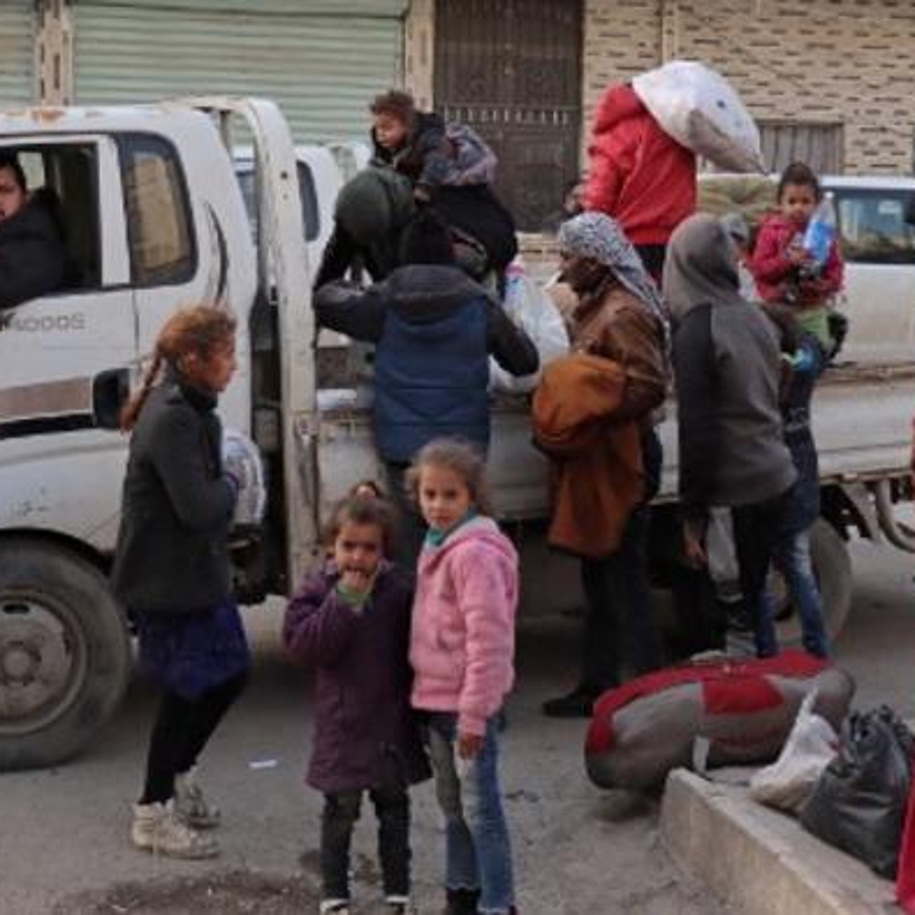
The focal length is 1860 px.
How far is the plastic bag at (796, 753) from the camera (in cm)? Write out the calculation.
Edge pixels: (817, 695), (749, 795)
True span ≈ 34.7 cm
Span in the image = sqrt((817 - 749)^2 + (795 - 695)^2) = 121 px
Depth = focal length * true span / span in the image = 1860 * 34.7 / 121 = 533.4 cm
